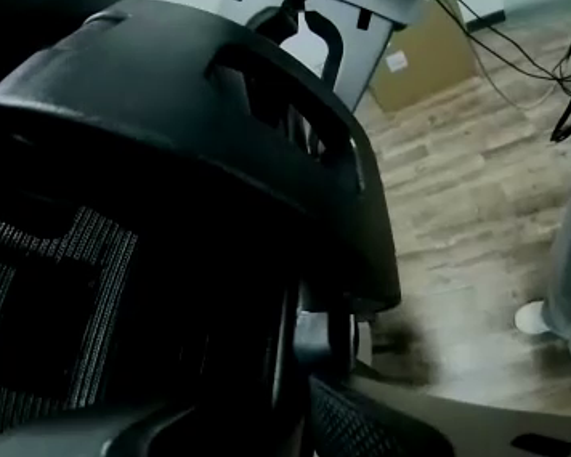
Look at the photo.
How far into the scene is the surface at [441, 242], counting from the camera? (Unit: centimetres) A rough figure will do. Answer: 89
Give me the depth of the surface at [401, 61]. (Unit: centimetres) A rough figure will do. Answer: 114
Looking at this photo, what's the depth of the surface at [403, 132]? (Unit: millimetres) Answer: 1282
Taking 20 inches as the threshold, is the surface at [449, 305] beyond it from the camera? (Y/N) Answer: Y
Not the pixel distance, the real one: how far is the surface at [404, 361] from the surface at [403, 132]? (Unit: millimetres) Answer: 1180
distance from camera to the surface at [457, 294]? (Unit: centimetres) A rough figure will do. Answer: 77
